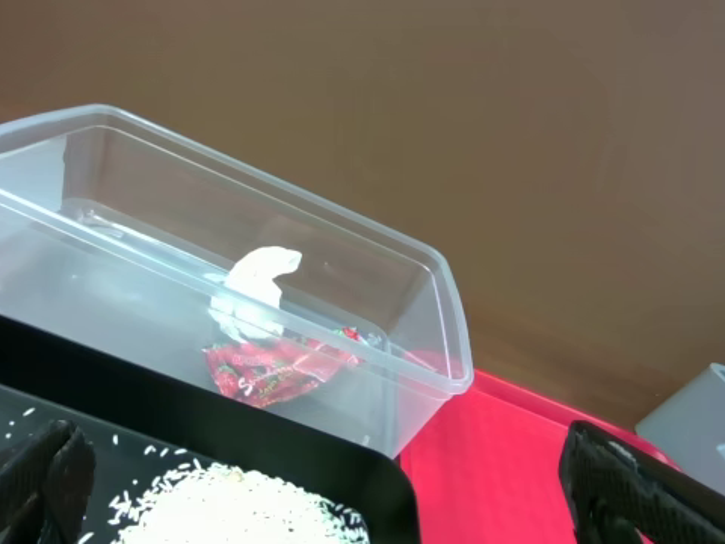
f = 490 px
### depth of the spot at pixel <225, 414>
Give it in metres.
0.269

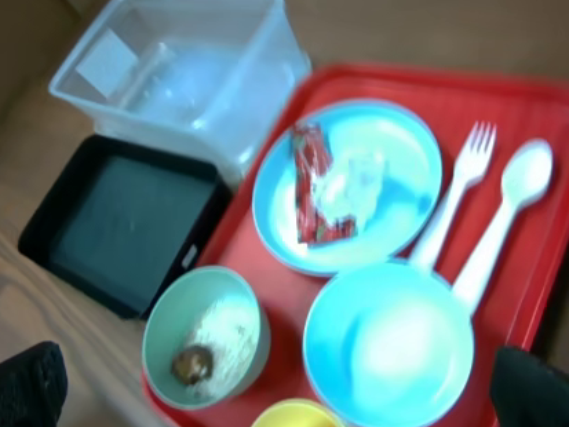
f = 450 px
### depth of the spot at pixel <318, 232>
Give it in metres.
0.415

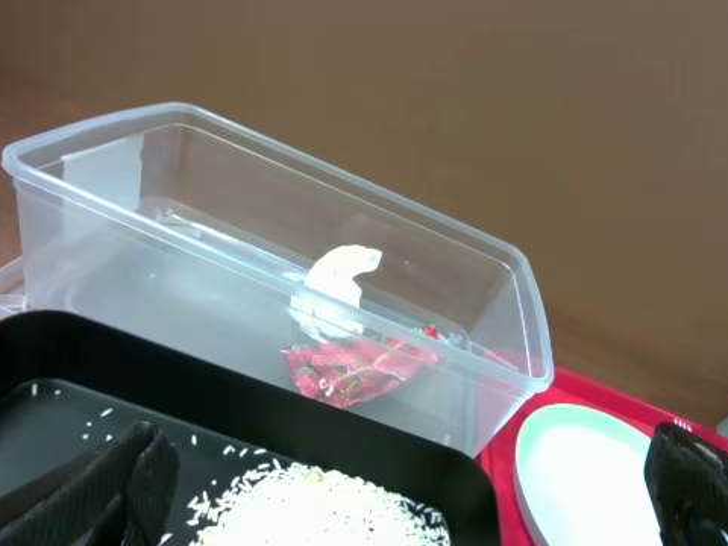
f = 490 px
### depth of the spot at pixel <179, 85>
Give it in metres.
0.587

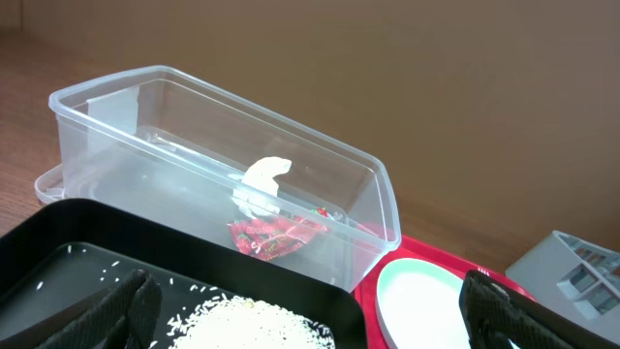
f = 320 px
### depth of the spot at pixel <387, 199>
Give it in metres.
0.330

